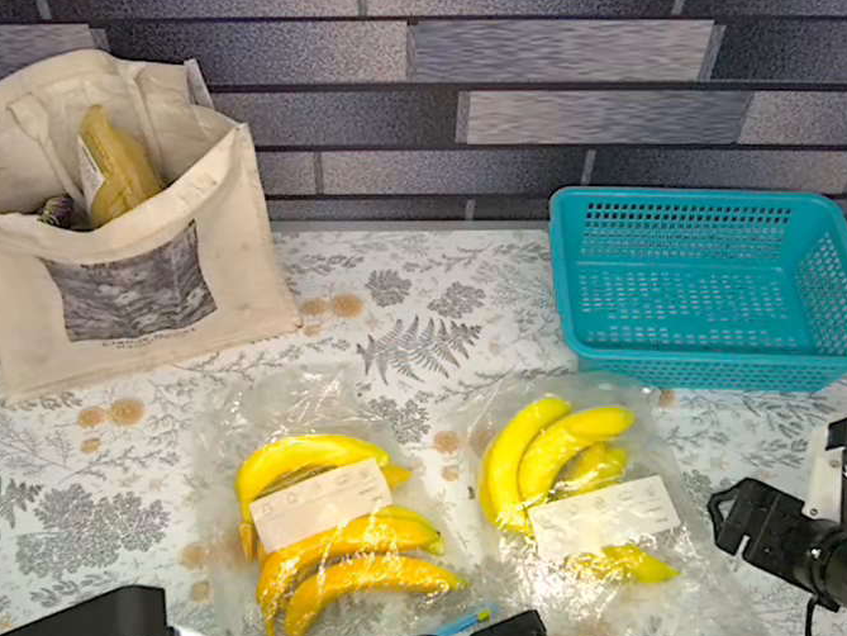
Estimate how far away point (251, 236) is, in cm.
99.7
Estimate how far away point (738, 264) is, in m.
1.18
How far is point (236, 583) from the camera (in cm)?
91.5
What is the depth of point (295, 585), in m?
0.88
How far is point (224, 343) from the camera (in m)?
1.11
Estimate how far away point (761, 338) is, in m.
1.12
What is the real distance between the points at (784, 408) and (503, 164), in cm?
45.7
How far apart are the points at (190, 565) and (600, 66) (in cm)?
73.2
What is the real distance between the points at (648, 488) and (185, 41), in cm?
70.7
